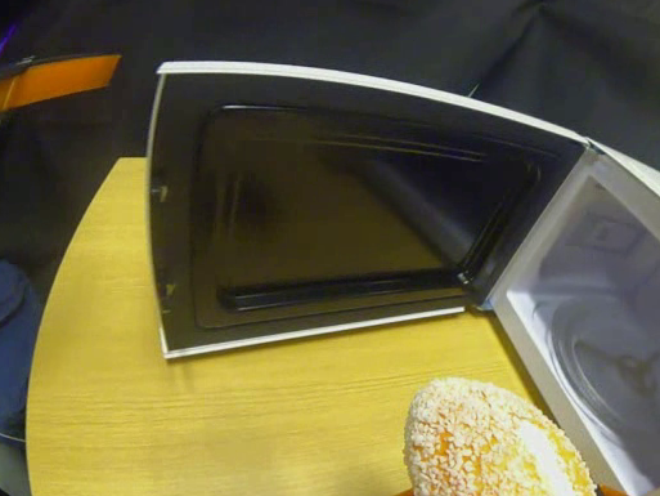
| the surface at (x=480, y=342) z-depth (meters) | 0.40 |
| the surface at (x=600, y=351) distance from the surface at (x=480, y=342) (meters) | 0.13 |
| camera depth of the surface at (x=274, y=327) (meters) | 0.34 |
